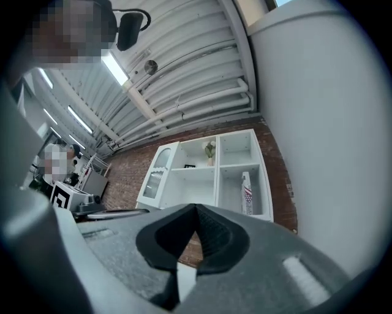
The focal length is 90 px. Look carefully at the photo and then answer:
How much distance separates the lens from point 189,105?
48.88 inches

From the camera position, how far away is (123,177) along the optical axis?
1740 mm

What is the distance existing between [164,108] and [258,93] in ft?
5.715

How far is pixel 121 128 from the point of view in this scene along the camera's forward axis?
8.010ft

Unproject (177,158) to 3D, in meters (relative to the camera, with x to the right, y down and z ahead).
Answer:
(-0.185, 0.033, 0.920)

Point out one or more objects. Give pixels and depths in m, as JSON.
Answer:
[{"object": "book", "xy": [247, 192], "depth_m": 0.468}, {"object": "white shelf", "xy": [217, 161], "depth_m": 0.655}]

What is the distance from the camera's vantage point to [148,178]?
851mm

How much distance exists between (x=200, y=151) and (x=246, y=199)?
2.189 feet

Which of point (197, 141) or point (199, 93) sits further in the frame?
point (199, 93)

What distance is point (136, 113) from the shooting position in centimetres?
196.1

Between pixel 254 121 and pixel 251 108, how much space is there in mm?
199

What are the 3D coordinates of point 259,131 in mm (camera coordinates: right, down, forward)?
(811, -312, 1038)

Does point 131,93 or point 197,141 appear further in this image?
point 131,93

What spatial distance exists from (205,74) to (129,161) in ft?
8.061

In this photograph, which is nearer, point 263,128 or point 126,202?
point 263,128

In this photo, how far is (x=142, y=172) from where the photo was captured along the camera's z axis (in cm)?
150.6

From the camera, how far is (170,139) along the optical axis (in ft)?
5.786

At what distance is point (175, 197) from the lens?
787mm
